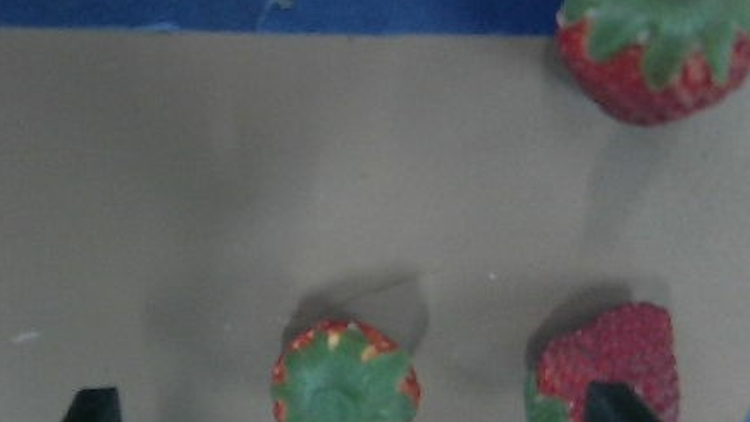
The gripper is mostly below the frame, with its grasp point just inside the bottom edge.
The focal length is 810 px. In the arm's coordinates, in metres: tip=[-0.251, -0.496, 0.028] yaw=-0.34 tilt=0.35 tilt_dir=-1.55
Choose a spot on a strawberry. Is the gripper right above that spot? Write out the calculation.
Strawberry: pixel (663, 26)
Going straight down, the gripper lands at: (349, 410)
Offset right in the image ≈ 0.049 m
Offset up in the image ≈ 0.076 m
Image right, in the arm's axes = (cos(yaw), sin(yaw)) = (cos(-0.34), sin(-0.34)) = (0.943, -0.333)
Image up, in the arm's axes = (-sin(yaw), cos(yaw)) = (0.333, 0.943)
Move = offset right · image right + offset up · image up = 0.049 · (0.943, -0.333) + 0.076 · (0.333, 0.943) = (0.072, 0.055) m
Goal = tip + move = (-0.251, -0.496) + (0.072, 0.055) = (-0.179, -0.441) m
Length of the move = √(0.072² + 0.055²) = 0.091 m
Lined up (within 0.02 m)? 0.091 ≥ 0.02, so no
